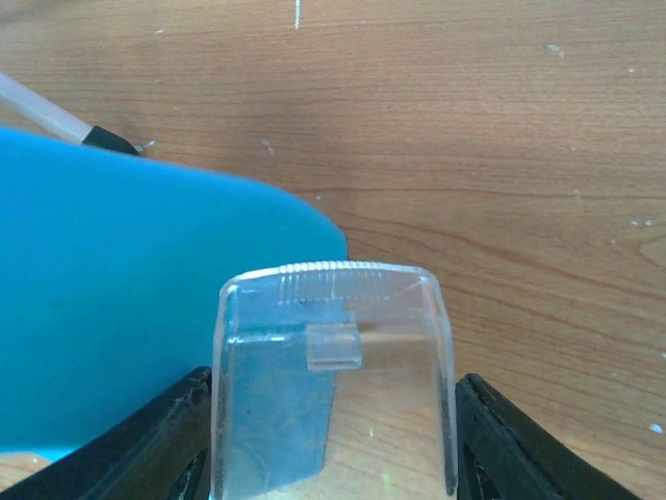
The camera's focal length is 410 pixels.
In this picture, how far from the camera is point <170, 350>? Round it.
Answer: Somewhere near 3 in.
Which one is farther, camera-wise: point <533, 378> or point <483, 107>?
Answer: Point <483, 107> is farther.
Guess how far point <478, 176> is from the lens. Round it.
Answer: I'd say 7 in.
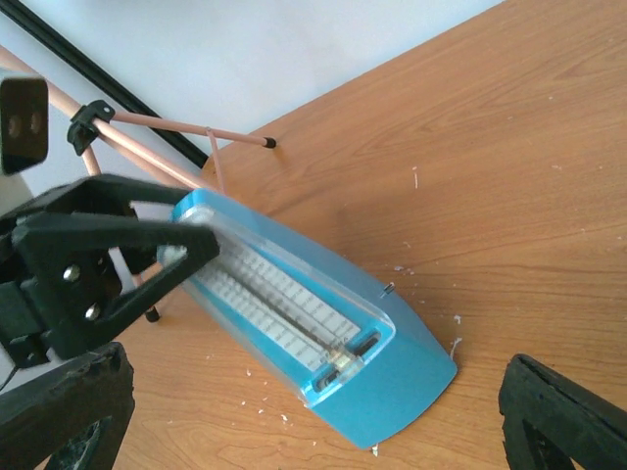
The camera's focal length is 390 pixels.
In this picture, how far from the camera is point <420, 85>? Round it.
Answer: Somewhere near 20 in.
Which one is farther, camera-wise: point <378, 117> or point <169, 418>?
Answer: Point <378, 117> is farther.
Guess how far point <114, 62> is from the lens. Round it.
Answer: I'd say 32 in.
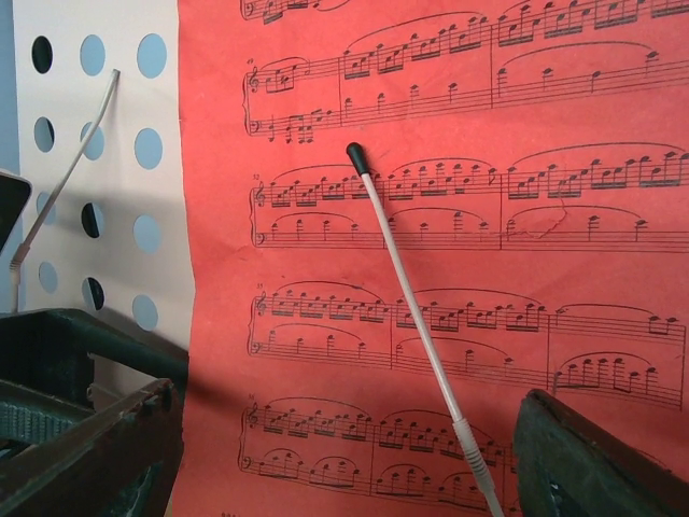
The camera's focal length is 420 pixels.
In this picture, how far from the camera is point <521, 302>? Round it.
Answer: Somewhere near 6 in.
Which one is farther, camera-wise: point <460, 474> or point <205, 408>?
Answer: Point <205, 408> is farther.
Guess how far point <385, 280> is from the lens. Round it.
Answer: I'd say 6 in.
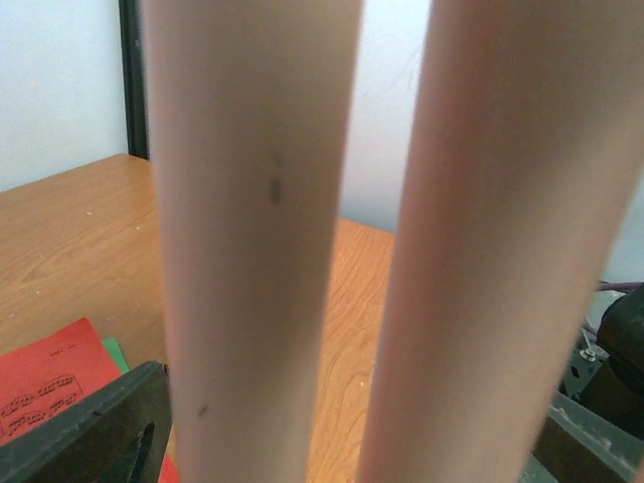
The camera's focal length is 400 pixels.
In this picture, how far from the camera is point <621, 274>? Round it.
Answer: Somewhere near 23 in.
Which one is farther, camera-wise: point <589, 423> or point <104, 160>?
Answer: Point <104, 160> is farther.
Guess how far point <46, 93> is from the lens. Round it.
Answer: I'd say 23 in.
